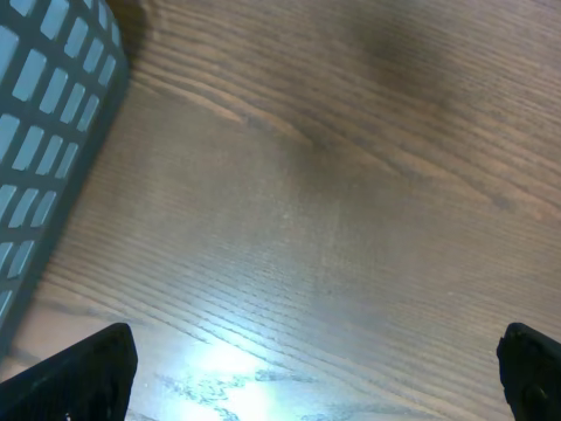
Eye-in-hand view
> Give me the range from the camera to the surface at (132, 266).
32.2 centimetres
> Are the camera and the surface at (318, 171) more than 60 centimetres apart? (Y/N)
N
> What distance is the surface at (81, 201) from the camera at?
32.9 centimetres
> Give me the depth of the surface at (387, 281).
30.9 centimetres
> Tell me the distance from the camera to the surface at (331, 321).
30.9 centimetres
> What's the depth to the surface at (186, 154)?
32.8 centimetres
> How far back from the lens is the surface at (457, 367)?
30.0 centimetres
> Give me the direct distance from the surface at (186, 154) to the surface at (132, 266).
10.2 centimetres
